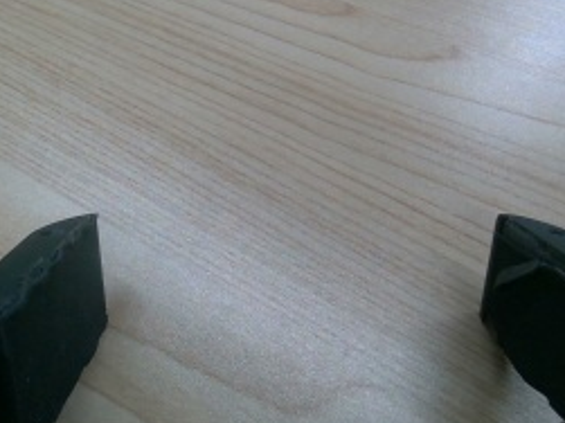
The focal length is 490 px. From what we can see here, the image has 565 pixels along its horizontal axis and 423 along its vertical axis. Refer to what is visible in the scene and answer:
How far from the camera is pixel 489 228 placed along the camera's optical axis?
0.121m

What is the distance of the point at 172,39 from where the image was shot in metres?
0.149

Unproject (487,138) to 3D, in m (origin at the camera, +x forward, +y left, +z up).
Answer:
(0.134, -0.055, 0.020)

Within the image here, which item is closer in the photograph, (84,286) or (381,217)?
(84,286)

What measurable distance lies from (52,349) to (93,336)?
0.090 ft

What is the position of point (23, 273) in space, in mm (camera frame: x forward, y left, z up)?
(68, 37, -9)

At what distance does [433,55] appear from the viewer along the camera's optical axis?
14.9cm

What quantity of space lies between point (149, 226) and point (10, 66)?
72 mm

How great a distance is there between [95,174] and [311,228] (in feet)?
0.189

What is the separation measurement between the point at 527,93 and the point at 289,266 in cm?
8.7

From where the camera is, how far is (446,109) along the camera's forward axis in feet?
0.455

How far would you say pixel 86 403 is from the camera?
9.8 centimetres

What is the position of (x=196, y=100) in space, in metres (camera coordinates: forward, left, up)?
(0.138, 0.024, 0.032)

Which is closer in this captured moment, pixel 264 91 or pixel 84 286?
pixel 84 286

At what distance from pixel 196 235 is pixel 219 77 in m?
0.051

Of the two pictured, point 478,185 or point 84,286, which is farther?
point 478,185

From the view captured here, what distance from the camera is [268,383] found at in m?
0.101

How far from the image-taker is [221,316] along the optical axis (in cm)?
10.8

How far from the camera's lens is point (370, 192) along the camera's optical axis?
0.125m

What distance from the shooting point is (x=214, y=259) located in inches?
4.51

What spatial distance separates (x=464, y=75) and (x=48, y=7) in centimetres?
13.2
